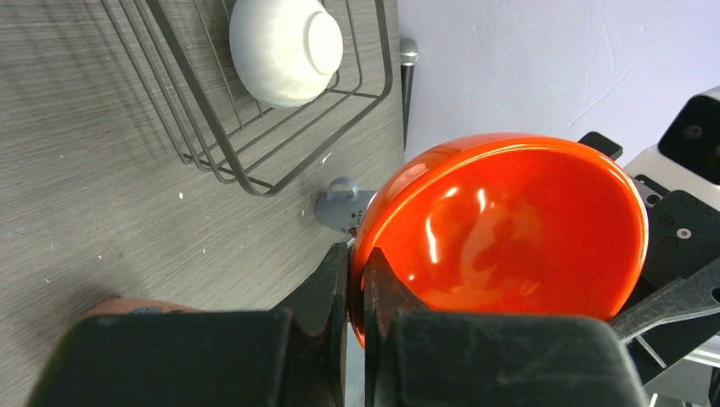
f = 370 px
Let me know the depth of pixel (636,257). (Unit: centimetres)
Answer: I'd estimate 13.5 cm.
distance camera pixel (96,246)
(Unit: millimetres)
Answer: Estimated at 273 mm.
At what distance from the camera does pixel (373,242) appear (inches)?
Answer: Its depth is about 4.7 in.
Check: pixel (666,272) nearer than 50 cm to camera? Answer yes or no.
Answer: yes
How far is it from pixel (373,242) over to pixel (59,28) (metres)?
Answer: 0.265 m
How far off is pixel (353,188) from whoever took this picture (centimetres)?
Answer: It's 47.2 cm away.
